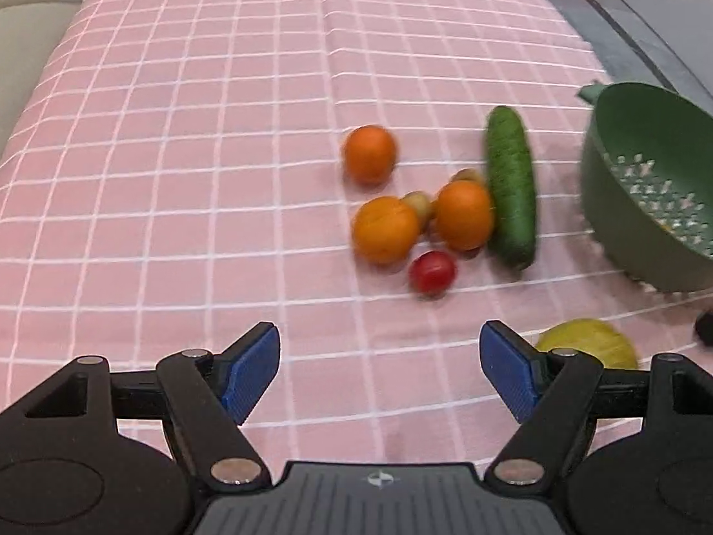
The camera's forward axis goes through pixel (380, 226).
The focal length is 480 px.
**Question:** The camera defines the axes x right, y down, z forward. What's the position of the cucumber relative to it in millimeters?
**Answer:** (87, -20, 332)

